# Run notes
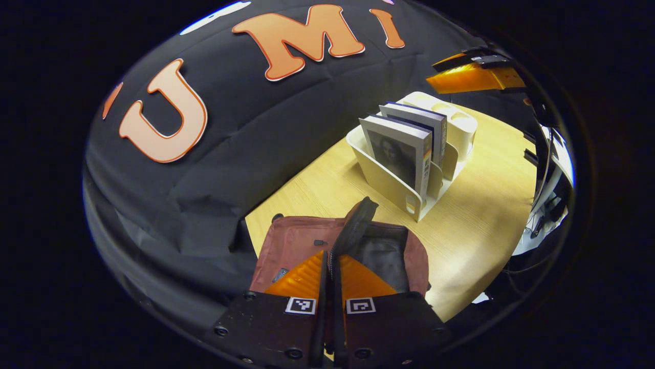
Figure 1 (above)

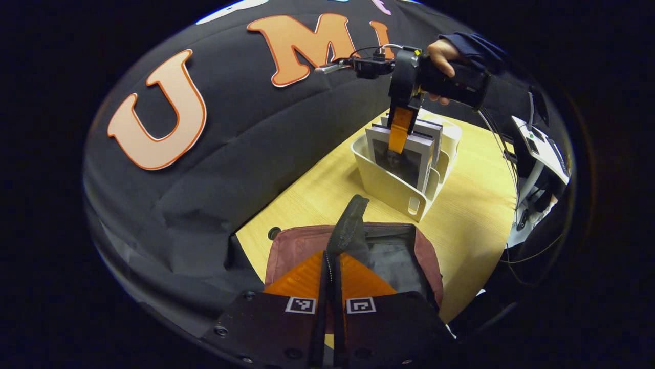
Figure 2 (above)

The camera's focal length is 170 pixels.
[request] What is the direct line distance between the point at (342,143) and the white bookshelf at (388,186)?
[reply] 41 cm.
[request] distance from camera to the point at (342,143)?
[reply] 72 cm.
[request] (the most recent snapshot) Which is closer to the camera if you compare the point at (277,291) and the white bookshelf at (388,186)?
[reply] The point at (277,291).
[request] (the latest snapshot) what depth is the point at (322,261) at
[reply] 12 cm.
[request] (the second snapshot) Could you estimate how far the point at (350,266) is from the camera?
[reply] 11 cm.
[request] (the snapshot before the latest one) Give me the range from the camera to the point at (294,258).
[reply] 37 cm.
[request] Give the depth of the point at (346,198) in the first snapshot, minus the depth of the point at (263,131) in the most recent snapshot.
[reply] 11 cm.
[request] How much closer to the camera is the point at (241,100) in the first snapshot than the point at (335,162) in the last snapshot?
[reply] 34 cm.
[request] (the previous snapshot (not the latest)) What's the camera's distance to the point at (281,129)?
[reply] 47 cm.
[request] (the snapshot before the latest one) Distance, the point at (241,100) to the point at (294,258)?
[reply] 48 cm.
